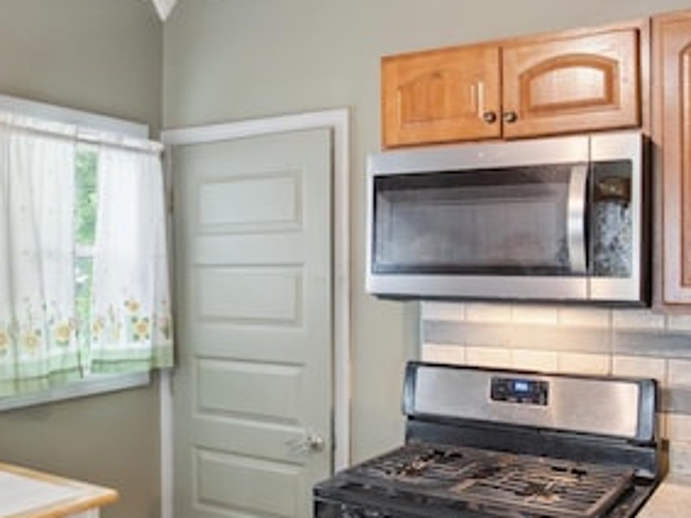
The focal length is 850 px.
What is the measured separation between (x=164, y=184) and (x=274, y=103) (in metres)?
0.57

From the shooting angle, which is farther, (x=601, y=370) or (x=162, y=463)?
(x=162, y=463)

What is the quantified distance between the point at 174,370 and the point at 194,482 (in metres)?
0.46

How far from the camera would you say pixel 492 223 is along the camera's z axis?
238cm

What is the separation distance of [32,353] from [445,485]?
1420 millimetres

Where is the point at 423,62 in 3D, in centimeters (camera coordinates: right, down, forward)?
(22, -57, 257)

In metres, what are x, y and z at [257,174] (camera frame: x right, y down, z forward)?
(-0.34, -0.32, 3.22)

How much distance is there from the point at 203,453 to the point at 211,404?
21 centimetres

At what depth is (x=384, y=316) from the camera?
2986 mm

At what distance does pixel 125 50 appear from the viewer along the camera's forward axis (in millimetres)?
3274

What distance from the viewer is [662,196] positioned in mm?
2283

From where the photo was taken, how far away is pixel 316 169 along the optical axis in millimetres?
3095

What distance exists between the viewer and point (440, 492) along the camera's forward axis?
7.13 feet

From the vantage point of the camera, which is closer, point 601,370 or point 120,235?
point 601,370

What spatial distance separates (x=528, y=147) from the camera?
234 centimetres

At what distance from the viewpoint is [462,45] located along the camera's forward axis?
8.58 feet

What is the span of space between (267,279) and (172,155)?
70 cm

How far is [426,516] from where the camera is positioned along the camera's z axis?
6.76 feet

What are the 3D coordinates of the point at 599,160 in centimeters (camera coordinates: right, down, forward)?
(63, -24, 226)

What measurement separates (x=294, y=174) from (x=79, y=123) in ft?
2.63

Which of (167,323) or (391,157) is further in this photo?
(167,323)
